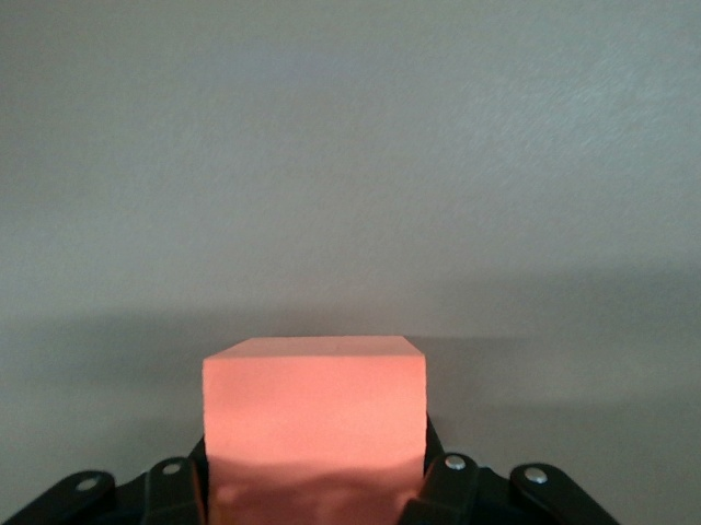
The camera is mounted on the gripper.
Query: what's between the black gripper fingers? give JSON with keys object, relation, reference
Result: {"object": "salmon-coloured block", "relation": "between", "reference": "black gripper fingers"}
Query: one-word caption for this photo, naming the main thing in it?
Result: Block
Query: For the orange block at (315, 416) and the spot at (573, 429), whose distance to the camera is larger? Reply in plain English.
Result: Looks like the spot at (573, 429).
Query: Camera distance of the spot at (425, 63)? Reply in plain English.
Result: About 16.2cm.
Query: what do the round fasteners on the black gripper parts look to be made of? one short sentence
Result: They look like metal.
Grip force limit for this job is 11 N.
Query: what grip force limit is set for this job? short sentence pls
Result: The grip force limit is 11 N.
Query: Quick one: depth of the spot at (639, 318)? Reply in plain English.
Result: 16.4cm or so.
